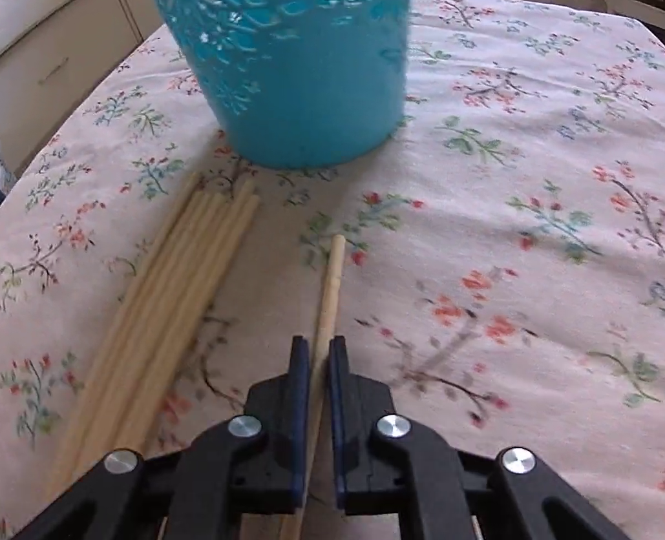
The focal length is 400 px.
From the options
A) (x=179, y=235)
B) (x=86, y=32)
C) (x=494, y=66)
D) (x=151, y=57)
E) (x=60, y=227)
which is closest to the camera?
(x=179, y=235)

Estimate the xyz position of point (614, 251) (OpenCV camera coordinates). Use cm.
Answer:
(11.6, -0.6, 13.3)

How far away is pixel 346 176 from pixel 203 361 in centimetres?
10.1

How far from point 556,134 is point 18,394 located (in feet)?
0.951

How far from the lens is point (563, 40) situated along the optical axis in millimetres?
223

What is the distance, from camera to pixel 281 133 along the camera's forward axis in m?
0.163

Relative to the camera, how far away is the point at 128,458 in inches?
2.58

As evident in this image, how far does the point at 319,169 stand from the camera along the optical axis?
0.593ft

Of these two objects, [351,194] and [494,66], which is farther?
[494,66]

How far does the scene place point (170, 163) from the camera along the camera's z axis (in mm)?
200

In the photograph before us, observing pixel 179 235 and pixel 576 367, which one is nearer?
pixel 576 367

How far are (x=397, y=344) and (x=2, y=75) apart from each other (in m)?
1.266

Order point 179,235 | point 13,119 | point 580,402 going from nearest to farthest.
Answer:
point 580,402 → point 179,235 → point 13,119

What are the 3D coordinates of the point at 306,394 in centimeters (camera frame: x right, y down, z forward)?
(-0.6, 3.1, 9.5)

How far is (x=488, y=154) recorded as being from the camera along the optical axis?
0.171 meters

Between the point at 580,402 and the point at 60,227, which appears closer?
the point at 580,402

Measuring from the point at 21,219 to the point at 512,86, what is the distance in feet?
1.040

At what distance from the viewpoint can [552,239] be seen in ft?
0.464

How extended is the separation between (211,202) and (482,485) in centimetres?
15.7

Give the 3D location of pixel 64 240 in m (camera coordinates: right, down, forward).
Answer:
(-0.145, -0.015, 0.179)

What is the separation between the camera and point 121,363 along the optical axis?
137 mm

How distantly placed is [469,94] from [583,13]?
0.663ft

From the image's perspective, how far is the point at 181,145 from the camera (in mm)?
207
